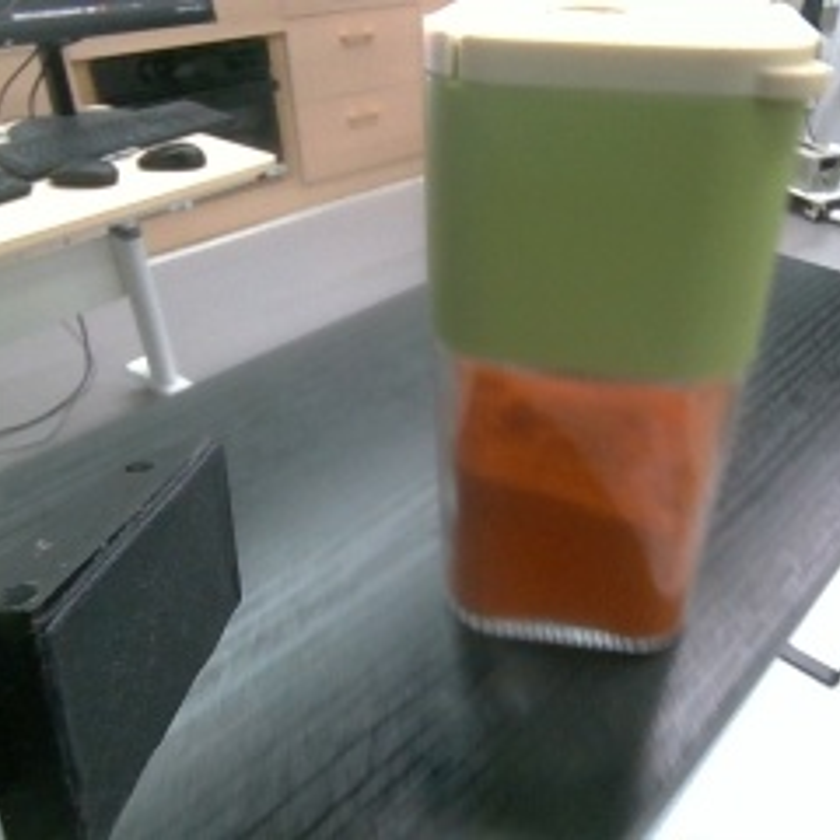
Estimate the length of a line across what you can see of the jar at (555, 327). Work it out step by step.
True span ≈ 5.5 cm
Edges: (439, 327), (761, 327)
Apparent span = 761 - 439 = 322 px
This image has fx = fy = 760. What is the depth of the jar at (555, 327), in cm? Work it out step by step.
Depth = focal length × true span / apparent span = 760 × 5.5 / 322 = 13.0 cm
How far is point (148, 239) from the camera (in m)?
2.447
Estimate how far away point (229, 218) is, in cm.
262.6
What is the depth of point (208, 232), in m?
2.593
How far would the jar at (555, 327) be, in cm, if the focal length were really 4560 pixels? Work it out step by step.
Depth = focal length × true span / apparent span = 4560 × 5.5 / 322 = 77.9 cm
